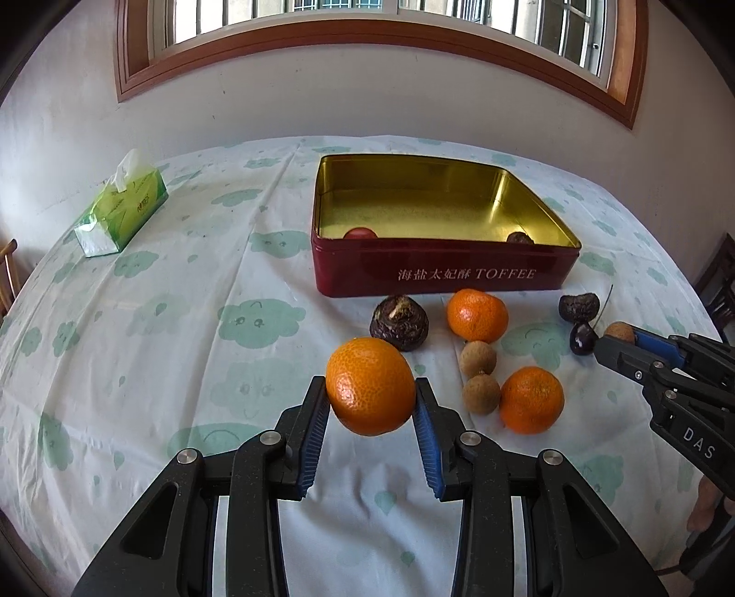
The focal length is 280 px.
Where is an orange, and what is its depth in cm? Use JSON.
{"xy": [371, 390], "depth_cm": 9.8}
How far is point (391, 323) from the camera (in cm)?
17.1
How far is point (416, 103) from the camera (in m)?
0.53
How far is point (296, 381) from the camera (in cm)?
16.4
